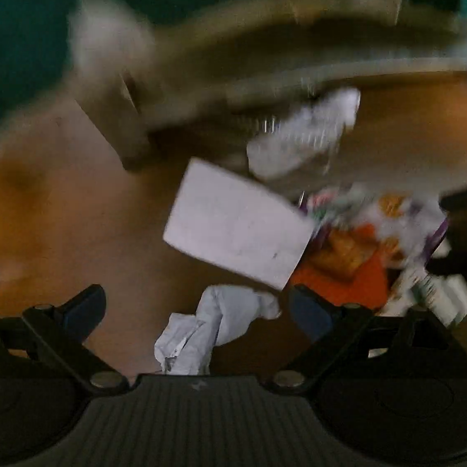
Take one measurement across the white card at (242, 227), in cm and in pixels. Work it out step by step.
Physical size ≈ 13.5 cm
Edges: (175, 199), (303, 252)
Apparent size = √((303 − 175)² + (252 − 199)²) = 139 px
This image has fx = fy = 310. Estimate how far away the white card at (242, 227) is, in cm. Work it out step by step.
Distance = focal length × physical size / apparent size = 310 × 13.5 / 139 = 30.1 cm
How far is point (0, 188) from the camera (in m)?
0.315
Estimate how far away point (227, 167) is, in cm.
31.6
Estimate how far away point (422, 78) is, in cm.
30.4
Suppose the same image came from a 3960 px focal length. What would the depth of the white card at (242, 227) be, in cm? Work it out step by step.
Distance = focal length × physical size / apparent size = 3960 × 13.5 / 139 = 384.6 cm
